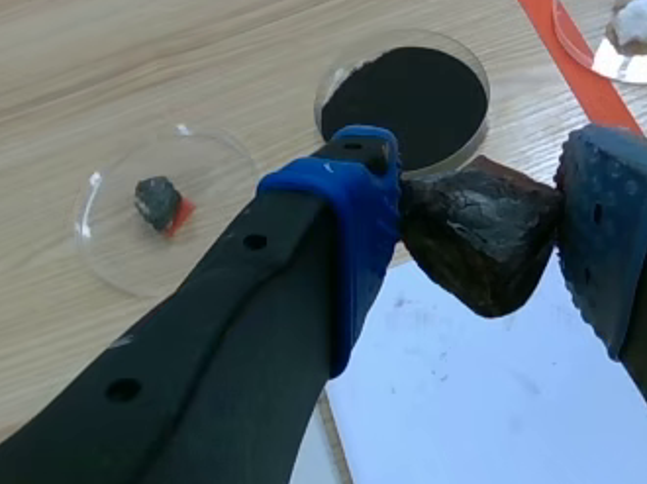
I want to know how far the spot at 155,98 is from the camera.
420 mm.
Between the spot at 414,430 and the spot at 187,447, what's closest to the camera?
The spot at 187,447.
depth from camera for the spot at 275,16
430 mm.
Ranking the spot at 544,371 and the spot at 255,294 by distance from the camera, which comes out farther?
The spot at 544,371.
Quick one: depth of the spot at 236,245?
105 mm.
